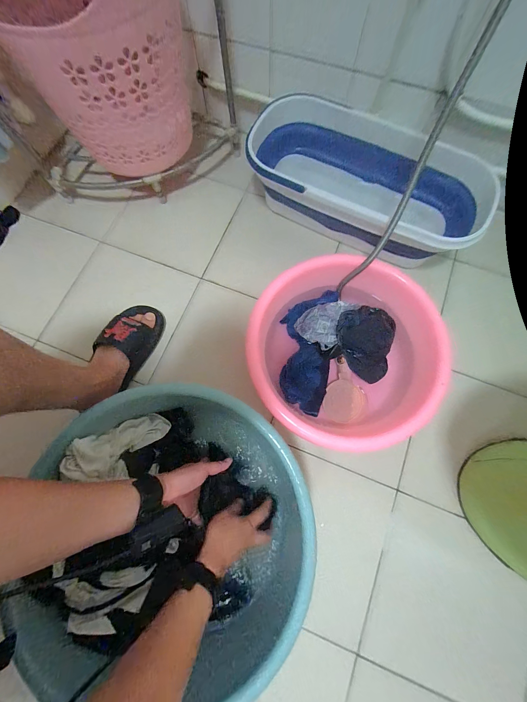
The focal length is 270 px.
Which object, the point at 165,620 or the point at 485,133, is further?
the point at 485,133

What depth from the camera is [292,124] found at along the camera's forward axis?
63.4cm

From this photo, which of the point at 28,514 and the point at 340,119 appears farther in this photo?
the point at 340,119

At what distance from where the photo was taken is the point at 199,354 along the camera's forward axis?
0.68m

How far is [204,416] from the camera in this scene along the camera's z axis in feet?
1.79

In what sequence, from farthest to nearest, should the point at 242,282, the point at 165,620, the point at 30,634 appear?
the point at 242,282, the point at 30,634, the point at 165,620

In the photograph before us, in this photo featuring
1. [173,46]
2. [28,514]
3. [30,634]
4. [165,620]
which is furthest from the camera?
[173,46]

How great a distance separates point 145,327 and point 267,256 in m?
0.47

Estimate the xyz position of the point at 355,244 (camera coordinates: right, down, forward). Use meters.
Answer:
(0.240, -0.277, 0.697)

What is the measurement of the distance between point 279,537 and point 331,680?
271 millimetres

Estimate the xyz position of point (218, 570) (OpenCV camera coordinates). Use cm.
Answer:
(-6.2, 30.0, 36.6)

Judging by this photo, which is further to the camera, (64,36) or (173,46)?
(173,46)

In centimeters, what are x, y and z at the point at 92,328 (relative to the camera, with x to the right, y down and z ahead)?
(-44.0, -5.8, 69.2)

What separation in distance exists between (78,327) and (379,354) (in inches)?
28.62

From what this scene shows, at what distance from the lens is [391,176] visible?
0.63 metres

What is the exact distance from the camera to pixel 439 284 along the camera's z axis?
706 mm

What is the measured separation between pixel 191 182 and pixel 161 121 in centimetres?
17.7

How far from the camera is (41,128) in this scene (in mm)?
702

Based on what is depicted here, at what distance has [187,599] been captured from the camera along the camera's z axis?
0.32 meters

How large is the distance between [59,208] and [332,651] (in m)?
1.23

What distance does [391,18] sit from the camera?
0.49 m

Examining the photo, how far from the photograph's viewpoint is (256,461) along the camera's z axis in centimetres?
53.4

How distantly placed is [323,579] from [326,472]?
7.73 inches
